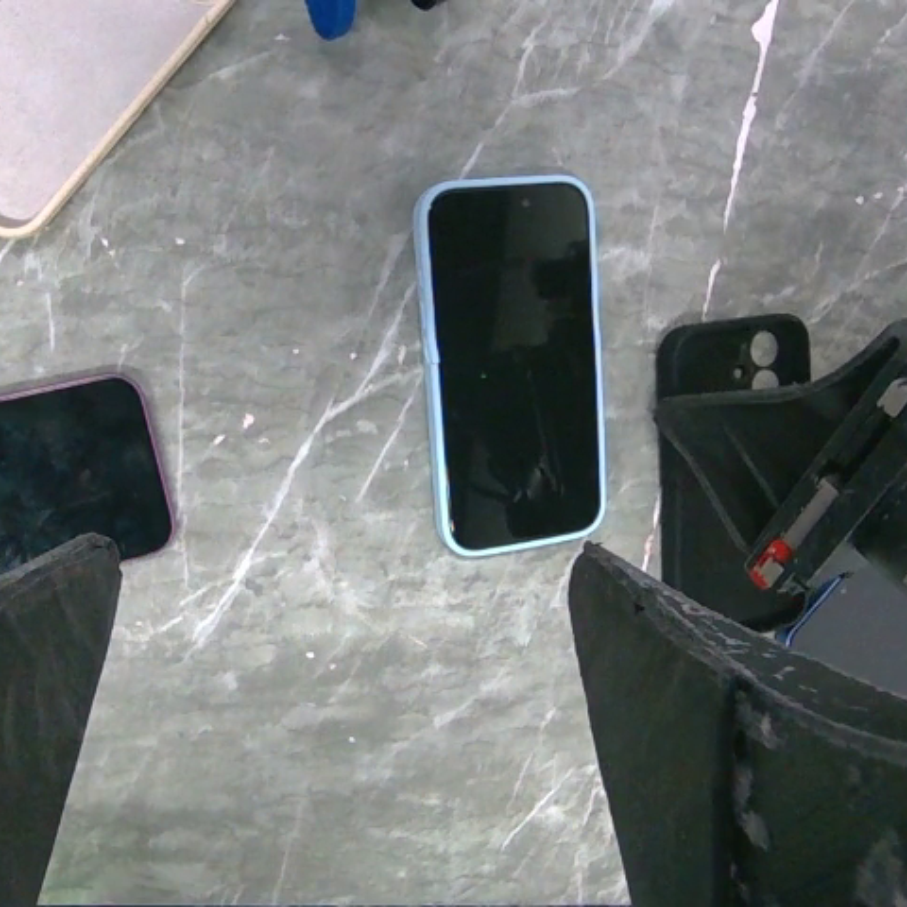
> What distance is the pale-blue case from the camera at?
Approx. 13 inches.
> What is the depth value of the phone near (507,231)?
Approx. 13 inches.
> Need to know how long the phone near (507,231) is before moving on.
Approx. 6 inches.
